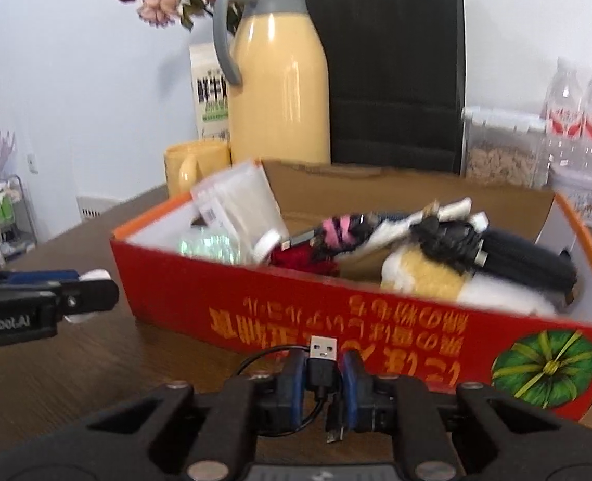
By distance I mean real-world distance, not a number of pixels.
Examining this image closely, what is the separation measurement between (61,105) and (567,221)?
144.0 cm

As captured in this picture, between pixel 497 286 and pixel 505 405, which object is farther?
pixel 497 286

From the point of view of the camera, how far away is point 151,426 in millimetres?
66

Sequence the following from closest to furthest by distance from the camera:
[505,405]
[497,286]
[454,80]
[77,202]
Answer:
1. [505,405]
2. [497,286]
3. [454,80]
4. [77,202]

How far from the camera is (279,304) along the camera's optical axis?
21.0 centimetres

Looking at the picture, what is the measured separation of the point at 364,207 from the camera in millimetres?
412

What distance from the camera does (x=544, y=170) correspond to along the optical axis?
1.535 feet

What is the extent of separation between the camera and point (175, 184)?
0.514 meters

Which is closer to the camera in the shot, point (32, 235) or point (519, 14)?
point (519, 14)

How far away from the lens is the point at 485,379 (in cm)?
17.5

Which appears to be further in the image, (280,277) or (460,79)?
(460,79)

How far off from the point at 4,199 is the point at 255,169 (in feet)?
5.261

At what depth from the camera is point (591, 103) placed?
431 mm

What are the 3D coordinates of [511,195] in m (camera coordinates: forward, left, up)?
(0.336, -0.209, 0.047)

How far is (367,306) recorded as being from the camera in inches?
7.29

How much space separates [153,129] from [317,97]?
2.025 ft

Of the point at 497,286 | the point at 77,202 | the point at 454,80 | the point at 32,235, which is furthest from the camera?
the point at 32,235

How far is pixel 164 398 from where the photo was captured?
79 millimetres

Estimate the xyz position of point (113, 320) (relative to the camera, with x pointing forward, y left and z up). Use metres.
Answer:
(0.290, 0.152, -0.064)

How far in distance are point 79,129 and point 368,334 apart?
4.155 ft

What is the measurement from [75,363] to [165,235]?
0.414ft

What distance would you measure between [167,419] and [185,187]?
1.383 ft

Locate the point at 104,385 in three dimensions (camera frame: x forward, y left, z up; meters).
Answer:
(0.222, 0.130, -0.093)
